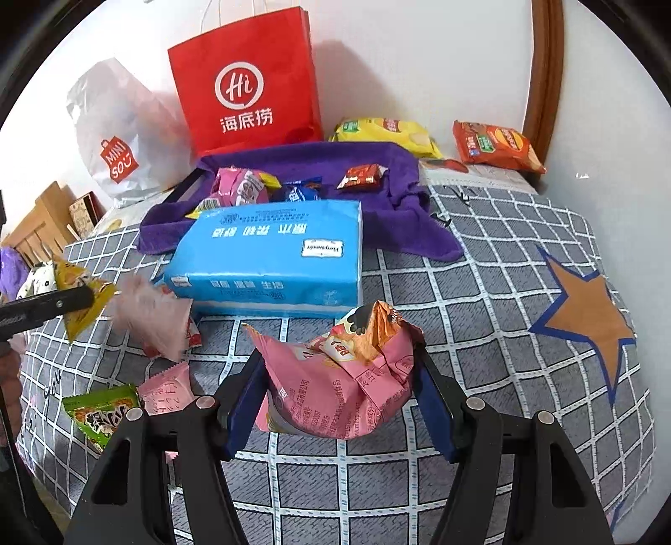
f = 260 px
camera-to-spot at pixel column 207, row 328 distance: 202 mm
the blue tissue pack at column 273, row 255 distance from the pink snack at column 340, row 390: 107 mm
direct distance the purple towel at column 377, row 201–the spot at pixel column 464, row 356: 191 mm
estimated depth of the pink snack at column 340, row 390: 94 mm
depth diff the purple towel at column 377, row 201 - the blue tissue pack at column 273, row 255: 112 mm
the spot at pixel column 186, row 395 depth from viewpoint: 150 mm
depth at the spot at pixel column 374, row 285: 221 mm
